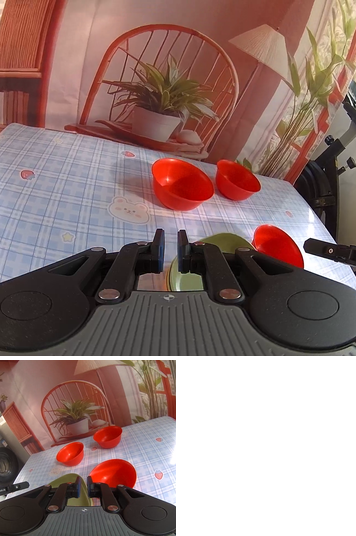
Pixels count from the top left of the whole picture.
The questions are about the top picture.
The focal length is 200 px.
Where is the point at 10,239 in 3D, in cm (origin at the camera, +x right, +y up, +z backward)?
(-21.4, -7.7, -18.9)

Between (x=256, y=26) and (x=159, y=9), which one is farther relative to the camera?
(x=256, y=26)

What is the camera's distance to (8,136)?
13.11 inches

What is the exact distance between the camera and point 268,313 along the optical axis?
0.152 feet

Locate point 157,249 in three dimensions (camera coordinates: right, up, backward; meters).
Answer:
(-0.011, -0.037, -0.103)

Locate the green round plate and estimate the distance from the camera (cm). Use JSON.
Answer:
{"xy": [224, 241], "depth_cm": 26.7}

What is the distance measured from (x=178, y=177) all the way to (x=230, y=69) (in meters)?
0.36

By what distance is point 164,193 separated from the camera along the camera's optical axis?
328mm

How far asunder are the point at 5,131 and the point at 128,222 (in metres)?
0.38

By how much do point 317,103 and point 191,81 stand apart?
0.52 m

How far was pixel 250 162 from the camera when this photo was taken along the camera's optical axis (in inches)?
30.19

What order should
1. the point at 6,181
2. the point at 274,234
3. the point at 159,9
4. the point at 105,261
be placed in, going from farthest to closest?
the point at 159,9 > the point at 274,234 > the point at 6,181 > the point at 105,261

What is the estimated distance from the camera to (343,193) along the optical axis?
3.009ft

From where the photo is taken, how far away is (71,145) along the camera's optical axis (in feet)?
1.30

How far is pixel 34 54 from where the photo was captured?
0.35m

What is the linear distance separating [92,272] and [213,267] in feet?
0.16

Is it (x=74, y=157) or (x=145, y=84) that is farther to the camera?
(x=145, y=84)

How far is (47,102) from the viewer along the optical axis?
449 millimetres

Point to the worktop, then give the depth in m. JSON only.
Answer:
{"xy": [36, 153], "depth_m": 0.333}
